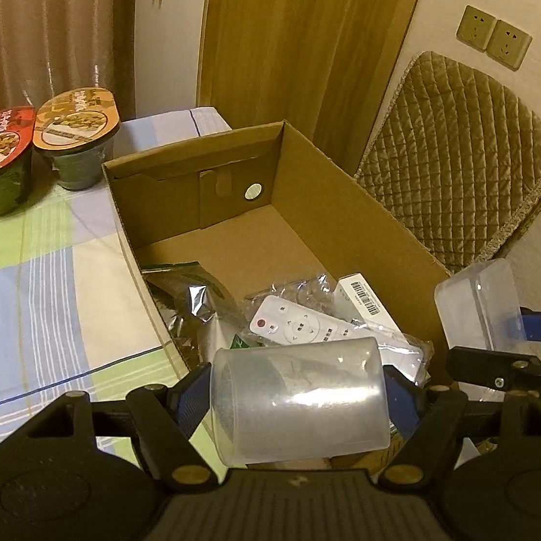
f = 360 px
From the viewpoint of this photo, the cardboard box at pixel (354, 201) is 0.341 m away.
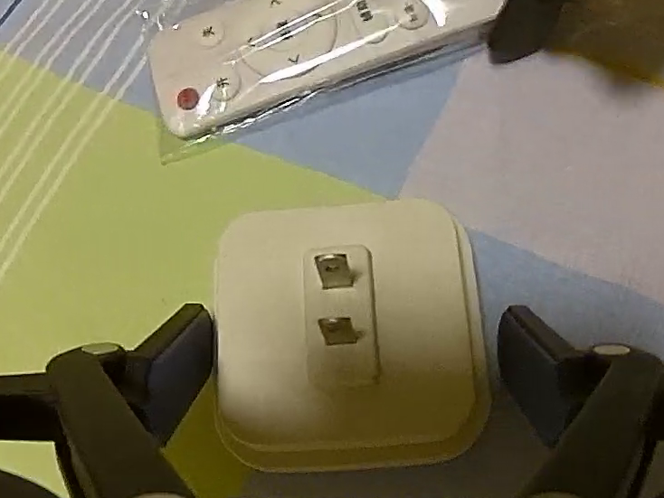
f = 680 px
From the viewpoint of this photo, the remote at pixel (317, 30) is 0.205 m away.
